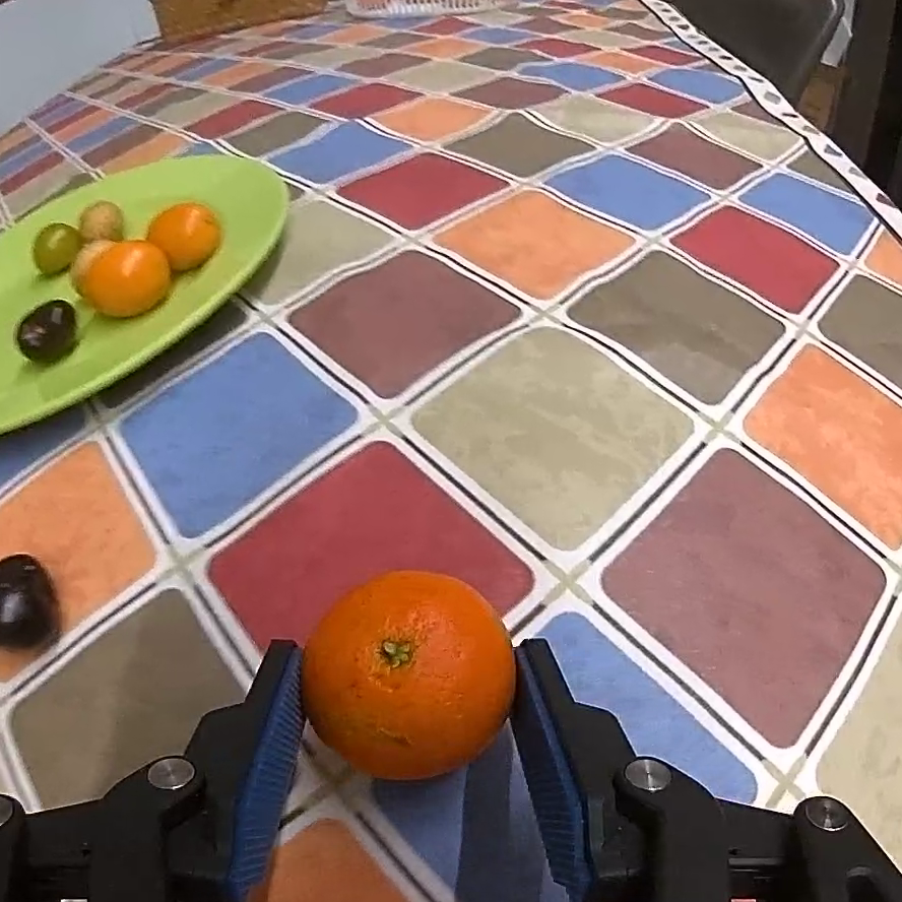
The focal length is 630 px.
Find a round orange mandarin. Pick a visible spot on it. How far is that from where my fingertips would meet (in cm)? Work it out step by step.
Where the fingertips would meet: at (414, 659), depth ≈ 12.9 cm
Round orange mandarin: at (409, 673), depth ≈ 10.2 cm
Ahead = object depth - fingertip depth = 10.2 - 12.9 = -2.7 cm
Right of the fingertips ≈ -0.1 cm
Down from the fingertips ≈ -0.5 cm
Total distance = √(ahead² + right² + down²) = √((-2.7)² + (-0.1)² + (-0.5)²) = 2.7 cm
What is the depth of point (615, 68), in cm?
42.5
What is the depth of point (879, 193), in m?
0.267
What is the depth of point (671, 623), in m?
0.147
